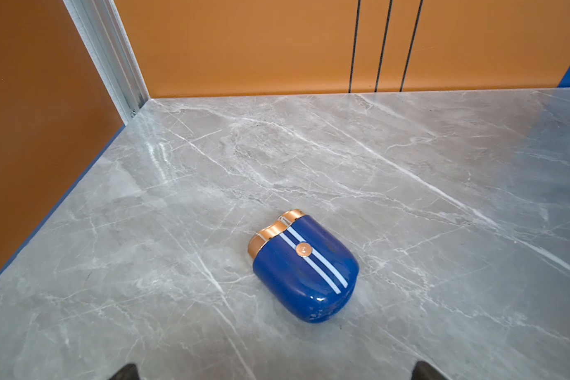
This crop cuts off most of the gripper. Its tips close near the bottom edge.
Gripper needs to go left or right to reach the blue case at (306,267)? right
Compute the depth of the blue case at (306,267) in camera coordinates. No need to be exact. ~167 mm
